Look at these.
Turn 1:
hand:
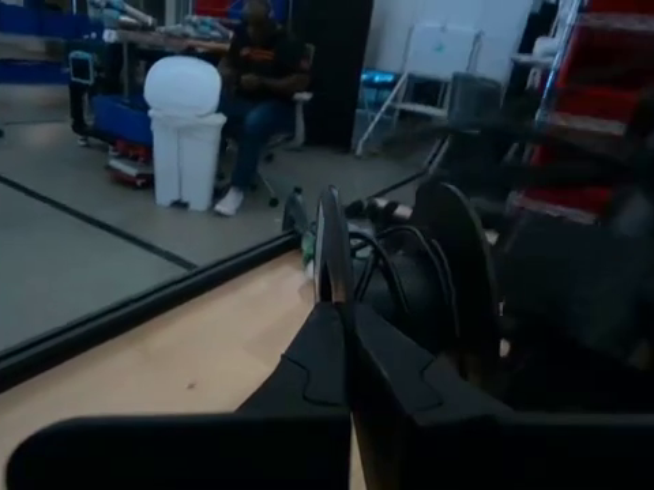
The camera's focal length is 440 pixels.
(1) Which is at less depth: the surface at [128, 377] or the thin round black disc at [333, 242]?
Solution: the thin round black disc at [333, 242]
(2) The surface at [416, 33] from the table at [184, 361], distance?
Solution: 15.9ft
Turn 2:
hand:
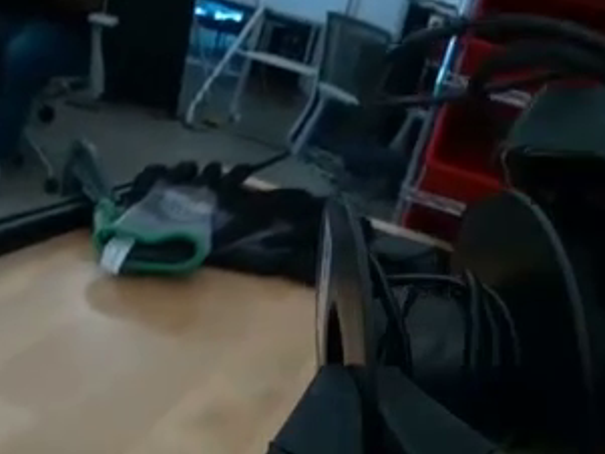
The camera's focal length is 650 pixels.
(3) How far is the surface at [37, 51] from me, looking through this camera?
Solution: 8.8ft
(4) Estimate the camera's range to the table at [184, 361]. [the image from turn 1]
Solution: 1.1ft
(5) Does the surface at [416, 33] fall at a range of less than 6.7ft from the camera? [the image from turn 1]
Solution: no
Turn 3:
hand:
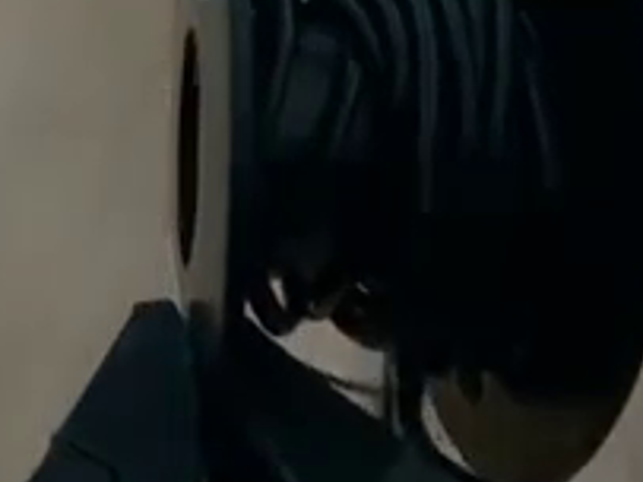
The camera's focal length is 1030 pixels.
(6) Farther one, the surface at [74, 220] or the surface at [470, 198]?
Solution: the surface at [74, 220]
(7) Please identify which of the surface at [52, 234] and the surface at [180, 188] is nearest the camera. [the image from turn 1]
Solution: the surface at [52, 234]
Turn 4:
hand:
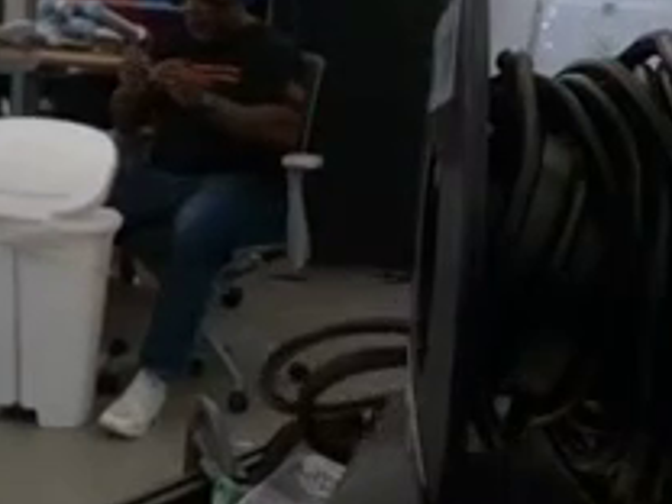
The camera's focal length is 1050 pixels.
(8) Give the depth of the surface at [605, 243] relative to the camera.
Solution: 0.4ft
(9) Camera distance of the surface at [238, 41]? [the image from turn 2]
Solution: 16.1ft
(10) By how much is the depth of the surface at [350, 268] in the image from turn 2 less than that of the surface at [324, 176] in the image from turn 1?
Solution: 11.8ft
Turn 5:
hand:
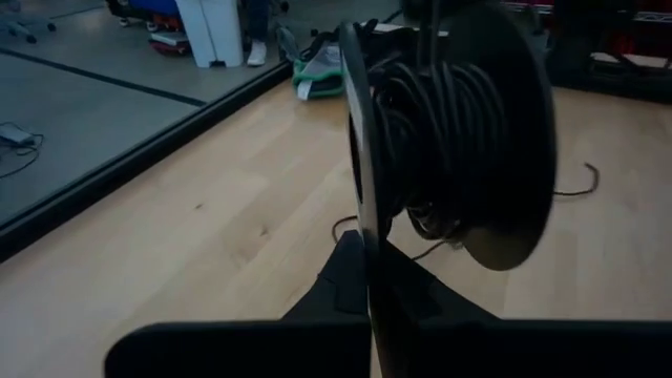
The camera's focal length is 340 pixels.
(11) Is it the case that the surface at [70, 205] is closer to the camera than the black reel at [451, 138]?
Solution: no
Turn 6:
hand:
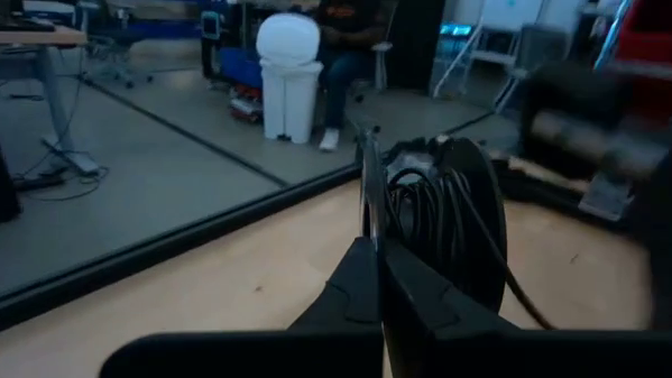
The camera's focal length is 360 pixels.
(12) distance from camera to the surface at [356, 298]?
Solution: 0.2ft
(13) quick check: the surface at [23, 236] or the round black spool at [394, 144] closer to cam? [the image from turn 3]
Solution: the round black spool at [394, 144]
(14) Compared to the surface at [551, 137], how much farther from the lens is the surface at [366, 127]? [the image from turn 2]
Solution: 9.5ft
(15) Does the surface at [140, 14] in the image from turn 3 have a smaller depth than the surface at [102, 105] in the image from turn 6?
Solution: yes
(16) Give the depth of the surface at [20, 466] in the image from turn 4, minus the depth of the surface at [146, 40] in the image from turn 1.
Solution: -2.4ft
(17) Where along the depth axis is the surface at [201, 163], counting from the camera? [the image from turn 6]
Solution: 7.9ft
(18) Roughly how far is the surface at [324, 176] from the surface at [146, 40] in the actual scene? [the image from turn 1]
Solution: 5.7ft
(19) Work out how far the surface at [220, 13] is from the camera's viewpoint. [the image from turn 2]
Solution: 16.0ft
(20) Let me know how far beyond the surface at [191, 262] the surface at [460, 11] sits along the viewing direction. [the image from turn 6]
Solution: 13.4ft
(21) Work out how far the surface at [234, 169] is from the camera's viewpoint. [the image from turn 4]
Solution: 10.4ft
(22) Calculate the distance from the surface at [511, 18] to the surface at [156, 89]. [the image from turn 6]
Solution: 13.3ft
